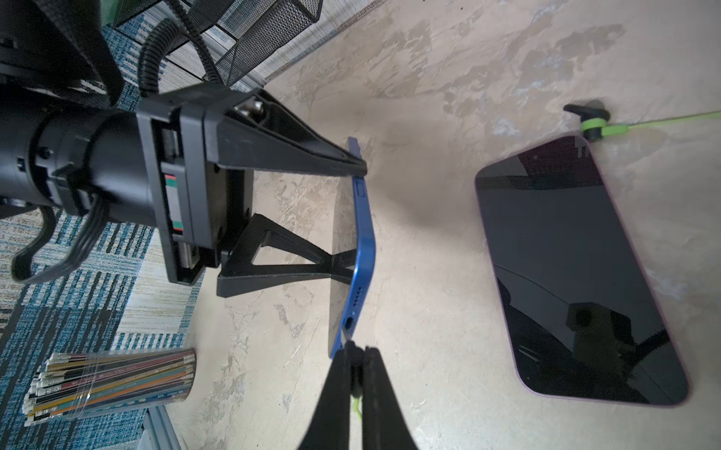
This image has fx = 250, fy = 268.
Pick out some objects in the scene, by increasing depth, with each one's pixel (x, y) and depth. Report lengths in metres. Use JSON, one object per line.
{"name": "green earphone", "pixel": [595, 127], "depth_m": 0.165}
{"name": "stack of magazines", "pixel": [67, 386], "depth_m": 0.351}

